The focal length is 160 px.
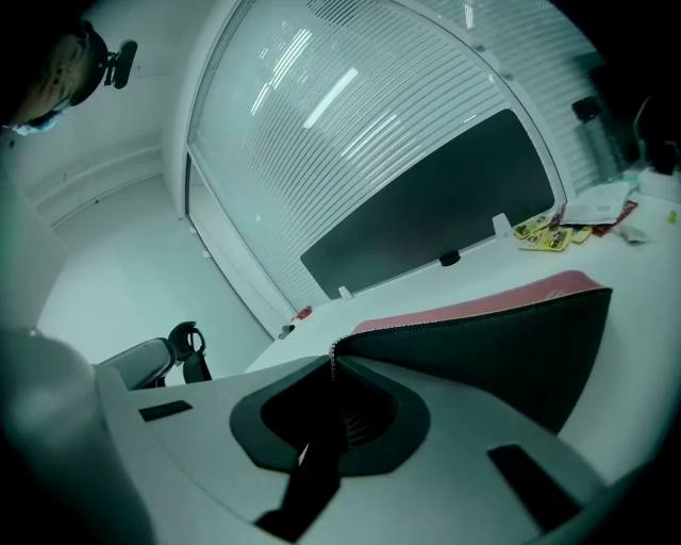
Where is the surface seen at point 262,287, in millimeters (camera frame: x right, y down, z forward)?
(-773, 146, 1558)

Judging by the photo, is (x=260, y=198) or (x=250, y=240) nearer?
(x=260, y=198)

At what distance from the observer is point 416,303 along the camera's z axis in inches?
12.82

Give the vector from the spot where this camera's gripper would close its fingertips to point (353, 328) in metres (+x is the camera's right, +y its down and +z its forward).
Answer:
(0.051, 0.091, 0.301)

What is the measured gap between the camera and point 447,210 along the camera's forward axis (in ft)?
1.064

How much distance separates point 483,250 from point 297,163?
0.631 metres

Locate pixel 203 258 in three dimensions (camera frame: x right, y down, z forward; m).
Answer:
(-1.440, -0.170, 1.427)

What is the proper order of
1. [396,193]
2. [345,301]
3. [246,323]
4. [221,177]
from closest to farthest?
[396,193]
[345,301]
[221,177]
[246,323]

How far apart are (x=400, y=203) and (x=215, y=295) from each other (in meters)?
1.780

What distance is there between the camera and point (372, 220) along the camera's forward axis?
43.6 cm

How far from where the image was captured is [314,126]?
1.317 feet

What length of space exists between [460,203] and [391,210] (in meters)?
0.172

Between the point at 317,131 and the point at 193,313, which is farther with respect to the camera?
the point at 193,313

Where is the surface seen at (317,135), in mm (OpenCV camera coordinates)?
(-62, -442, 415)

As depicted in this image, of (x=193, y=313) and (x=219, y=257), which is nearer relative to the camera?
(x=193, y=313)

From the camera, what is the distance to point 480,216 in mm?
288

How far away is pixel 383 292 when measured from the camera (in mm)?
485

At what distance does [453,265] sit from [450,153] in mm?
262

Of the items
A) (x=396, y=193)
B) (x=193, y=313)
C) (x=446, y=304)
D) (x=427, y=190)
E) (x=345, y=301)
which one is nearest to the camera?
(x=446, y=304)

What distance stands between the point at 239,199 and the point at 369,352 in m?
0.969

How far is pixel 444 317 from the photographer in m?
0.239

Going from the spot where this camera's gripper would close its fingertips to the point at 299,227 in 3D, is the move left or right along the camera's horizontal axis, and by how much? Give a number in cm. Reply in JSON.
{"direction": "left", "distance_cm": 14.8}

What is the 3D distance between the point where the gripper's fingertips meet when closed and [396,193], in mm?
398

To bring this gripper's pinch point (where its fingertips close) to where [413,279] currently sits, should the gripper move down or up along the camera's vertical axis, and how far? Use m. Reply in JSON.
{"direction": "up", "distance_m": 0.037}

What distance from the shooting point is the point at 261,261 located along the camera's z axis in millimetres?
903

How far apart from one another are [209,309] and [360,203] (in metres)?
1.669

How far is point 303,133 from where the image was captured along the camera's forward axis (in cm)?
43.0
